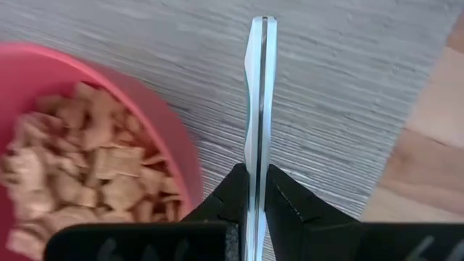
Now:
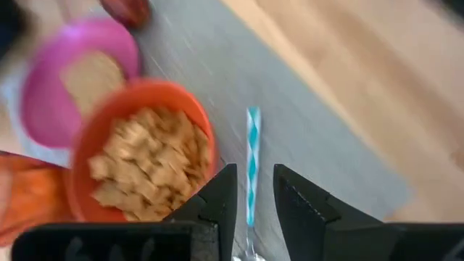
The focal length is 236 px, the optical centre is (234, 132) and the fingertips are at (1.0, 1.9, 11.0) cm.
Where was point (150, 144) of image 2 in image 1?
[66, 168]
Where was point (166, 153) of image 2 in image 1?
[100, 162]
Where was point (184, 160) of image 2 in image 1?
[133, 153]
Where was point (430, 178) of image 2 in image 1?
out of view
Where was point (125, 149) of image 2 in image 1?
[36, 201]
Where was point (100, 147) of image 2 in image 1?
[14, 214]
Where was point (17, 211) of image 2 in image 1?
out of view
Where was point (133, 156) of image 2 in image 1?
[57, 201]
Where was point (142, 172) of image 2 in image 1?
[91, 209]
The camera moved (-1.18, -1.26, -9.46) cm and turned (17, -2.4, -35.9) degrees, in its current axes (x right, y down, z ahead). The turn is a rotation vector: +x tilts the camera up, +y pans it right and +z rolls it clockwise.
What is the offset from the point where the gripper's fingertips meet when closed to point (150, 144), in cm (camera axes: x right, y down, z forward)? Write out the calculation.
Match in image 1: (66, 168)
Lens distortion: small
Corrected for the turn = (66, 168) rotated by (-17, 2.4, 35.9) degrees = (66, 131)
Disparity in x = 66 - 150 = -84 px
Pixels from centre = 66 - 234 = -168 px
Depth = (focal length * move right - pixels from centre * move ahead) / disparity = (236 * (-1.18) - (-168) * (-9.46)) / (-84) = (-278.48 - 1589.28) / (-84) = -1867.76 / (-84) = 22.2 cm
Right of the camera = (x - centre x) * depth / focal length = (150 - 234) * 22.2 / 236 = -7.9 cm
Down from the camera = (y - centre y) * depth / focal length = (144 - 132) * 22.2 / 236 = 1.1 cm
From the fingertips = (right, down, depth) - fingertips = (-7.9, 1.1, 22.2) - (1.0, 1.9, 11.0) = (-8.9, -0.8, 11.2) cm
If I closed now, would that point be between the fingertips? no
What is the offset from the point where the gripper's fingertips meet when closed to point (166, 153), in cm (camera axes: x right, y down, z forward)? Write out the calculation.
Match in image 1: (100, 162)
Lens distortion: small
Corrected for the turn = (100, 162) rotated by (-17, 2.4, 35.9) degrees = (95, 146)
Disparity in x = 95 - 166 = -71 px
Pixels from centre = 95 - 234 = -139 px
Depth = (focal length * move right - pixels from centre * move ahead) / disparity = (236 * (-1.18) - (-139) * (-9.46)) / (-71) = (-278.48 - 1314.94) / (-71) = -1593.42 / (-71) = 22.4 cm
Right of the camera = (x - centre x) * depth / focal length = (166 - 234) * 22.4 / 236 = -6.5 cm
Down from the camera = (y - centre y) * depth / focal length = (153 - 132) * 22.4 / 236 = 2.0 cm
From the fingertips = (right, down, depth) - fingertips = (-6.5, 2.0, 22.4) - (1.0, 1.9, 11.0) = (-7.5, 0.1, 11.4) cm
If I closed now, would that point be between the fingertips? no
